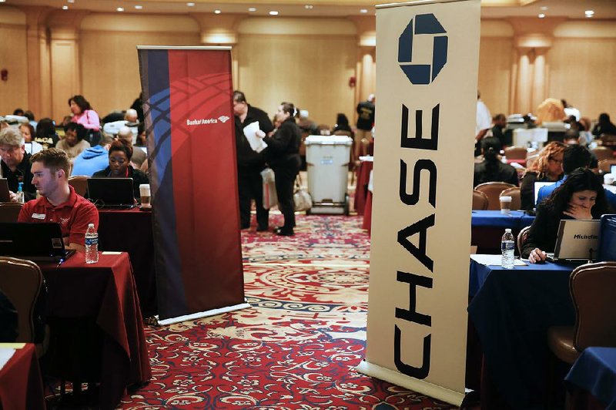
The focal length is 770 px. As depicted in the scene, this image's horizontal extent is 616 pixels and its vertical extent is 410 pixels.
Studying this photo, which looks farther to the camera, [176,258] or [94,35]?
[94,35]

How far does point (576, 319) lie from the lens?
358 cm

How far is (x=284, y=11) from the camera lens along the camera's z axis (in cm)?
1734

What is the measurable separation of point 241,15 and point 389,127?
14.2 meters

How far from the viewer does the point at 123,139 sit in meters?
6.64

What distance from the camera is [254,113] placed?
949cm

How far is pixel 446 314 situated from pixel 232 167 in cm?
230

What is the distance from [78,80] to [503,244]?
1617 centimetres

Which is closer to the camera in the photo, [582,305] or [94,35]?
[582,305]

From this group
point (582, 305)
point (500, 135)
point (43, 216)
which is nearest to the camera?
point (582, 305)

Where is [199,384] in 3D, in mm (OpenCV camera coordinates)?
(-622, 1022, 4422)

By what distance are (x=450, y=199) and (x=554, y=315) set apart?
0.80 meters

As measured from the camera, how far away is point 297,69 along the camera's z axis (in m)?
18.9

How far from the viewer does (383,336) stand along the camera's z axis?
14.8 feet

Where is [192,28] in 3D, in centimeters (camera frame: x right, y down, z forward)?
(-274, -420, 1844)

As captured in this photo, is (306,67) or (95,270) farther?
(306,67)

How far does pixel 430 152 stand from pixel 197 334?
2209 mm

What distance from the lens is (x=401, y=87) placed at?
167 inches

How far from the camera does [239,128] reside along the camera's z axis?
30.3ft

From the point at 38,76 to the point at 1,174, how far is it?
12503mm

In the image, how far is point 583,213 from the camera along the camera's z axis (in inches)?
174

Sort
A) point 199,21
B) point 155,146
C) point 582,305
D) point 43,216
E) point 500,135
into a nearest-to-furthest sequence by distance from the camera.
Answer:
point 582,305 → point 43,216 → point 155,146 → point 500,135 → point 199,21

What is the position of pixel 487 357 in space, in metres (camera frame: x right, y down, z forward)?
(0.91, 0.77, 3.94)
